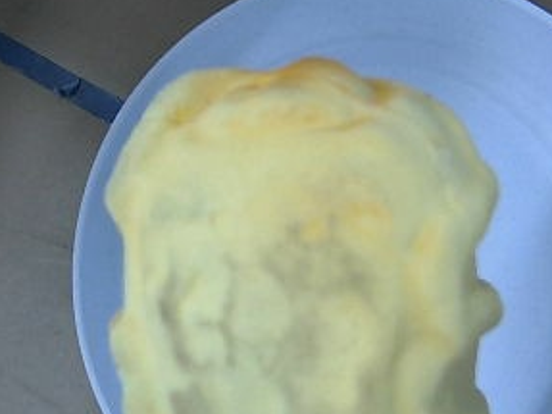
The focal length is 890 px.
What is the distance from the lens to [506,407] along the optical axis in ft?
0.955

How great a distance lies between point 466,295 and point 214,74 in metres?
0.057

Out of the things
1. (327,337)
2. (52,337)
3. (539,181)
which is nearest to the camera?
(327,337)

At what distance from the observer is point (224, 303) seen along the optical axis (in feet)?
0.458

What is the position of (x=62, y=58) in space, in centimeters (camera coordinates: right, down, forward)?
(-8.3, -5.7, 34.9)

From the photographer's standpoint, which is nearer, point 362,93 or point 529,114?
point 362,93

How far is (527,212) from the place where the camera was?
29.9 centimetres

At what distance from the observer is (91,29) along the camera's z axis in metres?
0.348

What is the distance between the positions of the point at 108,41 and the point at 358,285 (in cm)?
23.7

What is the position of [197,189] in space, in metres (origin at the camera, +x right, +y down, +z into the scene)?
(-0.013, -0.003, 0.143)

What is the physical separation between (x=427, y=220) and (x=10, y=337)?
0.243 m

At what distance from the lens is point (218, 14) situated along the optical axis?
0.308 metres

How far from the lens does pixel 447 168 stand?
14.3cm

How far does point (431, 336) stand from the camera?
137 millimetres

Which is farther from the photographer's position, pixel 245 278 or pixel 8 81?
pixel 8 81

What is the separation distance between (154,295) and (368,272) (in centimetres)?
3.6

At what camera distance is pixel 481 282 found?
0.144 m

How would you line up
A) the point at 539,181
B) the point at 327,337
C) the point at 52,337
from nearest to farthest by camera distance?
the point at 327,337 → the point at 539,181 → the point at 52,337

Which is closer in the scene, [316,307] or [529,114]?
[316,307]

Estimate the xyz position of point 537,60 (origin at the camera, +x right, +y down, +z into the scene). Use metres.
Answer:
(0.084, -0.047, 0.291)

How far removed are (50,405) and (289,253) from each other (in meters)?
0.227

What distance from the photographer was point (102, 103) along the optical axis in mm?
343

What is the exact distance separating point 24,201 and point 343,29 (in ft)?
0.456
